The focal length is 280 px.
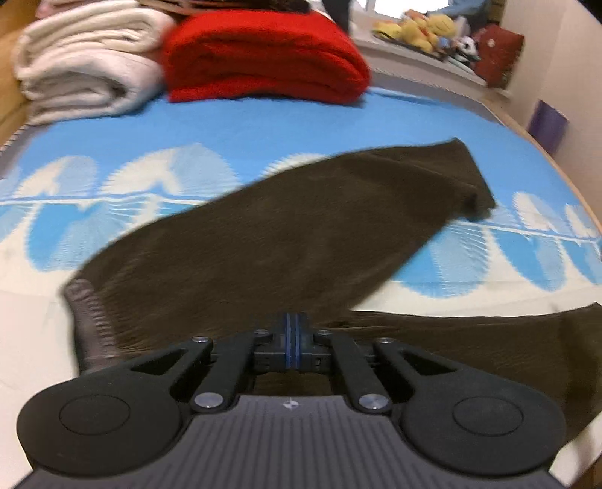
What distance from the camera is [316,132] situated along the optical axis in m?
0.618

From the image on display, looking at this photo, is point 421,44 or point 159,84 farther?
point 421,44

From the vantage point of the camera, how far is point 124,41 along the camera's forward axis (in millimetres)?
514

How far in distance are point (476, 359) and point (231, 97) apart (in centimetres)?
82.2

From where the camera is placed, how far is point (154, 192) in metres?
0.442

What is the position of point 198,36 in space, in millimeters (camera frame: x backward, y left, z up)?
(-519, 243, 544)

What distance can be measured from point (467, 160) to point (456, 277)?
37.4cm

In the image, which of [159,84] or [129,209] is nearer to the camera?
[129,209]

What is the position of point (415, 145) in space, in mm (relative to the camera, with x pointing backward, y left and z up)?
(-622, -303, 268)

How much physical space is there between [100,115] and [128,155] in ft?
1.051

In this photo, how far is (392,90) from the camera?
2.975 feet

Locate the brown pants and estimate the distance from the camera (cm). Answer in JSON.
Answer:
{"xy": [286, 241], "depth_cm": 37.7}

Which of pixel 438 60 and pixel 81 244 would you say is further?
pixel 438 60

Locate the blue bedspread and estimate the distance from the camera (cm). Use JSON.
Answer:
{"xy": [233, 124], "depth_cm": 60.8}

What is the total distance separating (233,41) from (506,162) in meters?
0.901

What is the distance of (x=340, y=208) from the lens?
423mm

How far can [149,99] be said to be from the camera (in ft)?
2.252

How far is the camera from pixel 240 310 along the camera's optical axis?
0.308 m

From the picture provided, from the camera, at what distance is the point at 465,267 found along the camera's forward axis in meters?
0.408
